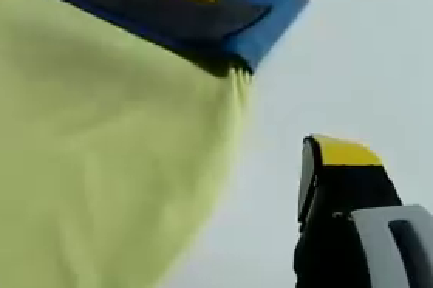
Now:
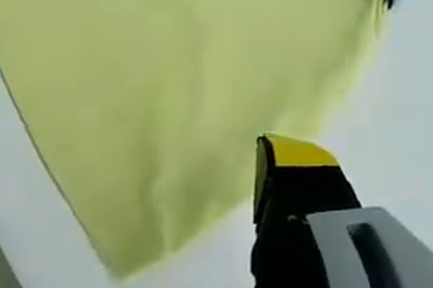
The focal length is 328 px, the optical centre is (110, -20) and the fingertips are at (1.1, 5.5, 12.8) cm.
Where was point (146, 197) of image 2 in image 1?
out of view
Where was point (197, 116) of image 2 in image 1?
[92, 229]
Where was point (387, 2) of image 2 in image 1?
[247, 72]
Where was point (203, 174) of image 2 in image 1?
[113, 271]
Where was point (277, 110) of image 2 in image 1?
[159, 205]
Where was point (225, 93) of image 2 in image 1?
[108, 207]
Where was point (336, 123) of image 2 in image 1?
[220, 195]
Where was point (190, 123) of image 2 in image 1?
[89, 235]
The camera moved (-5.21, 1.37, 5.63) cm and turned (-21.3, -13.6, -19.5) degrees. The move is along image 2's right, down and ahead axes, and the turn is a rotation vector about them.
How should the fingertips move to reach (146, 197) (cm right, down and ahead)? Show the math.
Match in image 1: out of view, so can't triangulate
Depth ≈ 12.9 cm
Right of the camera ≈ 1.7 cm
Down from the camera ≈ 10.2 cm
From the fingertips = (right, down, depth) − fingertips = (1.7, 10.2, 12.9) − (1.1, 5.5, 12.8) = (0.6, 4.7, 0.1) cm
Between the fingers? no
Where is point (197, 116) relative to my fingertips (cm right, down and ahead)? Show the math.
Match in image 1: (92, 229)
Lens distortion: too large to triangulate
Depth ≈ 15.2 cm
Right of the camera ≈ 4.4 cm
Down from the camera ≈ 6.9 cm
From the fingertips = (right, down, depth) − fingertips = (4.4, 6.9, 15.2) − (1.1, 5.5, 12.8) = (3.3, 1.4, 2.4) cm
Between the fingers? no
